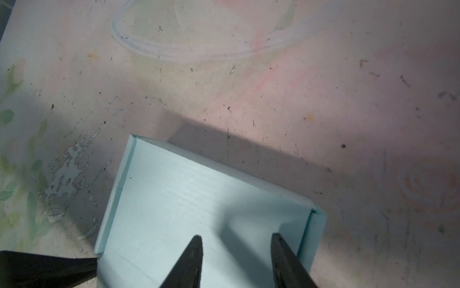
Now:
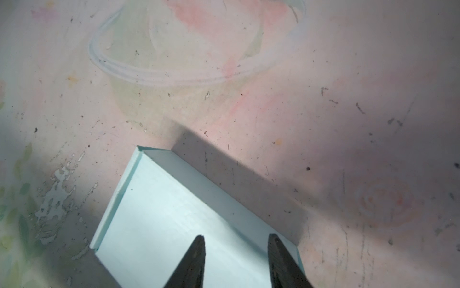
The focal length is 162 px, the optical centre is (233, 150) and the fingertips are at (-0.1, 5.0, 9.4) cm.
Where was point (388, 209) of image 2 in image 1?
[439, 192]
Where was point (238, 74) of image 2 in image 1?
[268, 48]
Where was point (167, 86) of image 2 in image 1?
[190, 61]
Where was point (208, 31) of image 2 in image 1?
[237, 5]
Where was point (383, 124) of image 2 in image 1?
[432, 98]
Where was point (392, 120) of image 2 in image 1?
[443, 94]
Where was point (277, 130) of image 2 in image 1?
[309, 105]
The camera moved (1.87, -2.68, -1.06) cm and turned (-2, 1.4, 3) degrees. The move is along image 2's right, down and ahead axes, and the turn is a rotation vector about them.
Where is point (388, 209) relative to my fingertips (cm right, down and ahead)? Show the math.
In image 1: (439, 192)
Lens distortion: small
With the camera's turn undone = (439, 192) rotated by (2, -1.4, -3) degrees = (429, 175)
Disparity in x = 429 - 388 = 41 px
Pixels from centre = 429 - 233 = 196 px
Depth = (focal length · move right - pixels from centre · move ahead) / disparity = (162 · 1.87 - 196 · (-1.06)) / 41 = (302.94 - (-207.76)) / 41 = 510.7 / 41 = 12.5 cm
Right of the camera ≈ 12.0 cm
Down from the camera ≈ 4.2 cm
From the fingertips = (right, down, depth) - fingertips = (12.0, 4.2, 12.5) - (-0.1, 5.0, 9.4) = (12.1, -0.8, 3.1) cm
Would closing now pinch that exact spot? no
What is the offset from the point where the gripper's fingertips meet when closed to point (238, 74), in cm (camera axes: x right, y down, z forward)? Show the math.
In image 1: (268, 48)
Lens distortion: small
With the camera's turn undone = (268, 48) rotated by (2, -1.4, -3) degrees = (259, 39)
Disparity in y = 39 - 74 = -35 px
Pixels from centre = 39 - 150 = -111 px
Depth = (focal length · move down - pixels from centre · move ahead) / disparity = (162 · (-2.68) - (-111) · (-1.06)) / (-35) = (-434.16 - 117.66) / (-35) = -551.82 / (-35) = 15.8 cm
Right of the camera ≈ 0.5 cm
Down from the camera ≈ -6.9 cm
From the fingertips = (right, down, depth) - fingertips = (0.5, -6.9, 15.8) - (-0.1, 5.0, 9.4) = (0.6, -11.9, 6.4) cm
Would closing now pinch that exact spot? no
